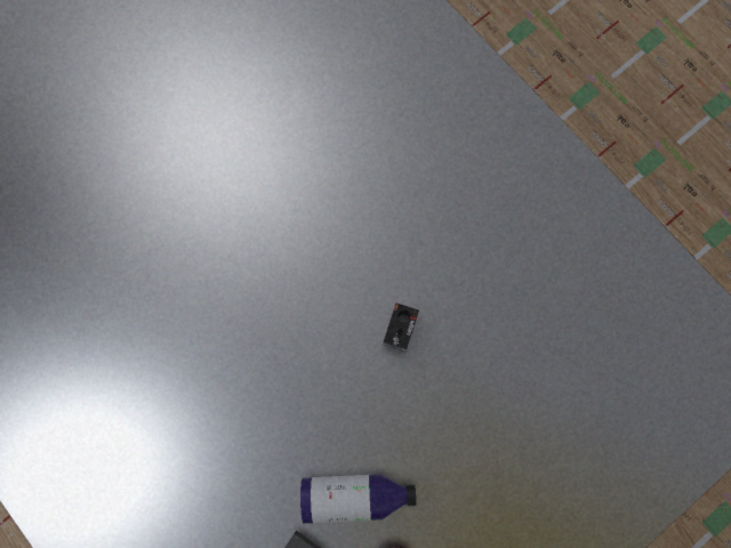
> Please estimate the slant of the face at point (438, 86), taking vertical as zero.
approximately 90 deg
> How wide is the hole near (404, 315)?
approximately 0.7 in
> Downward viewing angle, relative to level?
approximately 79 deg
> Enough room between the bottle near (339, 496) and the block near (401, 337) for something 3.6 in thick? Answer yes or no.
yes
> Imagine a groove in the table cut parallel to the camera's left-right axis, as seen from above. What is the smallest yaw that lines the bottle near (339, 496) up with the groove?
approximately 3 deg
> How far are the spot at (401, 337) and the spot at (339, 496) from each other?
approximately 9.7 in
